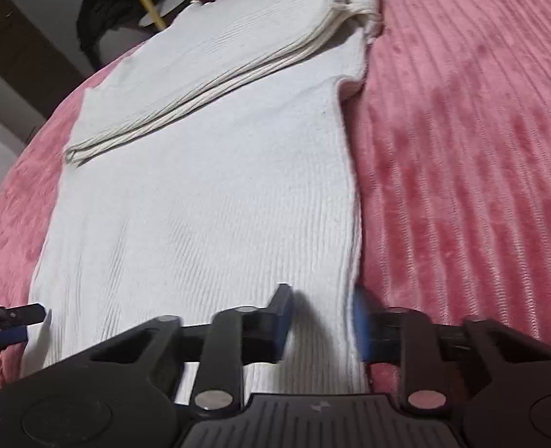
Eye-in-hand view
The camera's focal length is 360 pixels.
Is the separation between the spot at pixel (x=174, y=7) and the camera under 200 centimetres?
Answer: Yep.
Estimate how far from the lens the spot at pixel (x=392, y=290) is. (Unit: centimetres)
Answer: About 14.3 centimetres.
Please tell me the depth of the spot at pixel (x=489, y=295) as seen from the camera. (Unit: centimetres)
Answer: About 12.1 centimetres.
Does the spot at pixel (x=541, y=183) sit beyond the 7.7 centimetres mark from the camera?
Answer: Yep.
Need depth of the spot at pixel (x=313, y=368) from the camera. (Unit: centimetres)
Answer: About 12.6 centimetres.
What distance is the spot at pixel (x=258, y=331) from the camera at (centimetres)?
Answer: About 9.4 centimetres.
